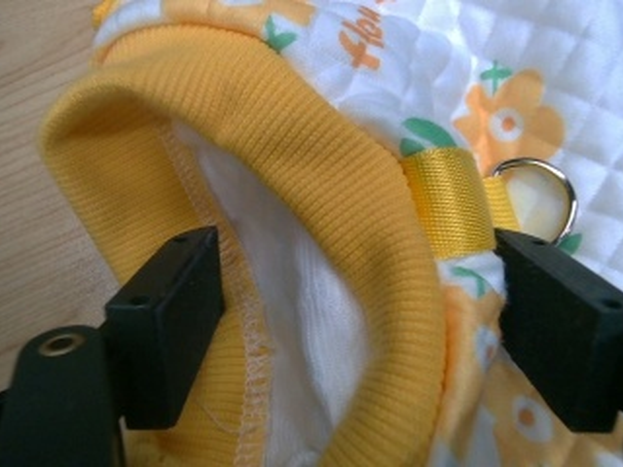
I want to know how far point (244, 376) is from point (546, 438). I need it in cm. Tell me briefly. It's about 6.4 cm.
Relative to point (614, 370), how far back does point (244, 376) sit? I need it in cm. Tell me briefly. 2.7 cm.
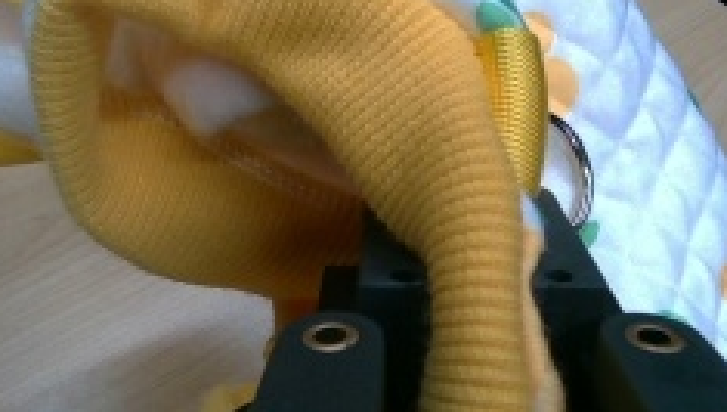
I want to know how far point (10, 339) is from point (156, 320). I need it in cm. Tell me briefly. It's about 4.7 cm.
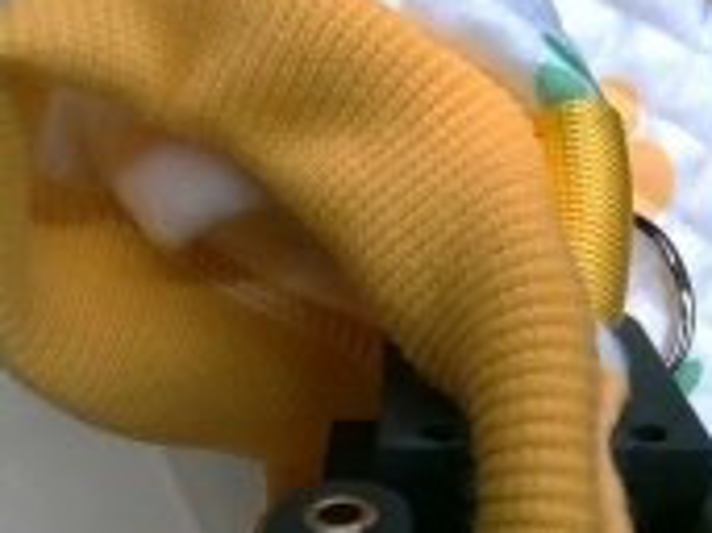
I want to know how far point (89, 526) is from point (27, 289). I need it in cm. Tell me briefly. It's about 19.0 cm.
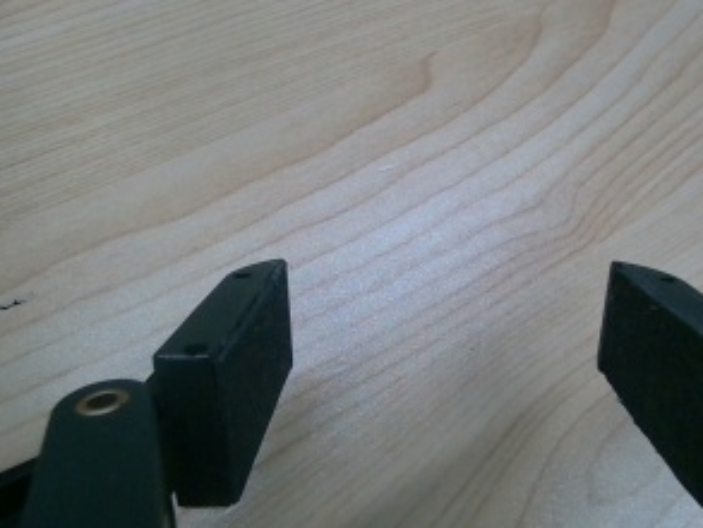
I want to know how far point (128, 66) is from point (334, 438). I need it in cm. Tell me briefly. It's about 12.9 cm.
